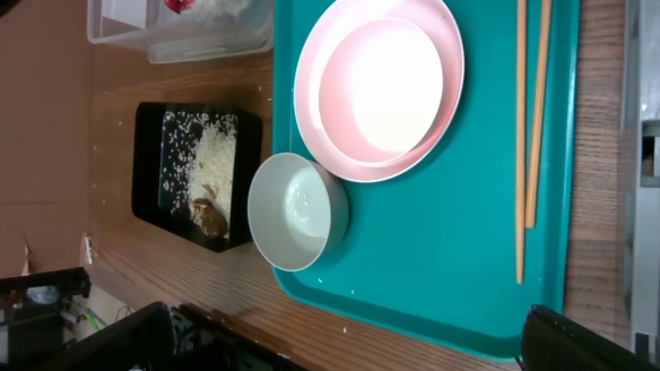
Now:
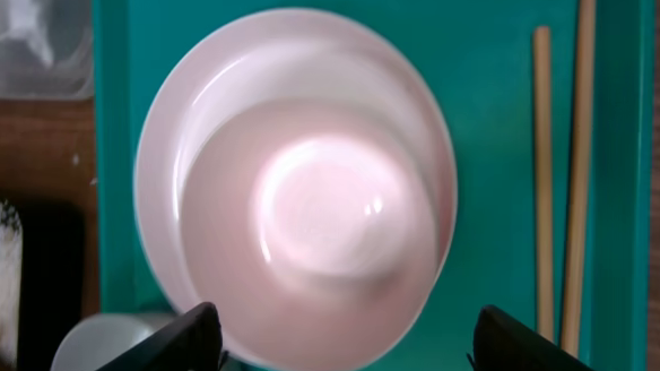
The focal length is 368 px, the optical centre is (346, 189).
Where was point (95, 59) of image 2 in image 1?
[274, 25]
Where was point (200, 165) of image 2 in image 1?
[328, 76]
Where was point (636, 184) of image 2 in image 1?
[568, 51]
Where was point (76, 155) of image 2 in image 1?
[260, 86]
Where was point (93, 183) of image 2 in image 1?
[269, 100]
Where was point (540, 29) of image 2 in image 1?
out of view
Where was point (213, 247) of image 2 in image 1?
[333, 120]
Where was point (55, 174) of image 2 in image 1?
[248, 99]
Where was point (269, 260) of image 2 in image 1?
[364, 128]
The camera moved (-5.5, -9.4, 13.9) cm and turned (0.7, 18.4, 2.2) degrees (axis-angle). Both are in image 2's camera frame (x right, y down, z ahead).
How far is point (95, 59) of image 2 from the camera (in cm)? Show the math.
Same point in image 1: (274, 25)
Lens distortion: small
Corrected for the turn = (274, 25) rotated by (-0.7, -18.4, -2.2) degrees = (132, 15)
Disparity in y = 15 - 59 = -44 px
Pixels from centre = 15 - 189 = -174 px
Depth = (focal length · move down - pixels from centre · move ahead) / disparity = (368 · (-9.4) - (-174) · 13.9) / (-44) = (-3459.2 - (-2418.6)) / (-44) = -1040.6 / (-44) = 23.6 cm
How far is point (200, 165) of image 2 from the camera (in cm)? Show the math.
Same point in image 1: (328, 76)
Lens distortion: small
Corrected for the turn = (328, 76) rotated by (-0.7, -18.4, -2.2) degrees = (199, 76)
Disparity in y = 76 - 165 = -89 px
Pixels from centre = 76 - 189 = -113 px
Depth = (focal length · move down - pixels from centre · move ahead) / disparity = (368 · (-9.4) - (-113) · 13.9) / (-89) = (-3459.2 - (-1570.7)) / (-89) = -1888.5 / (-89) = 21.2 cm
